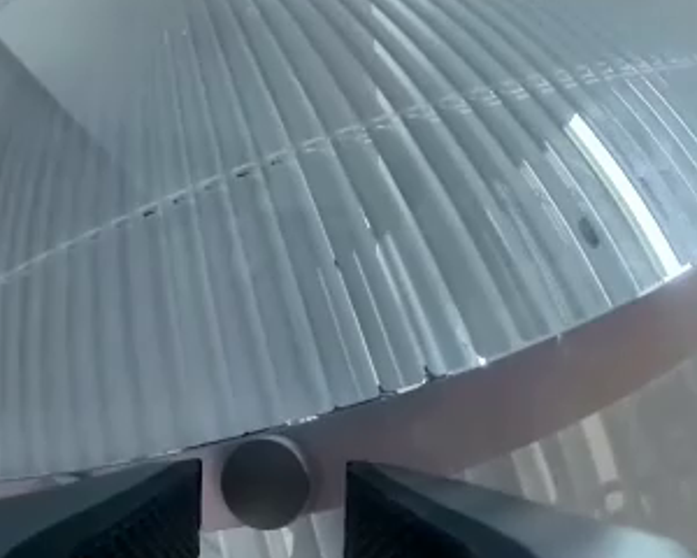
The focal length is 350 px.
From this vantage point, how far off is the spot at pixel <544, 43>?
About 22.5 cm.

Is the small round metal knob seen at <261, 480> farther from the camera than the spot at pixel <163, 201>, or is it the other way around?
The spot at pixel <163, 201>.

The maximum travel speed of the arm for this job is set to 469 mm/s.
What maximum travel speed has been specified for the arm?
The specified maximum travel speed is 469 mm/s.

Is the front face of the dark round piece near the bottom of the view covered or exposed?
The front face of the dark round piece is exposed.

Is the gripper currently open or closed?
The gripper is open.

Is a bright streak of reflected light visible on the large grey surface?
Yes, it is.

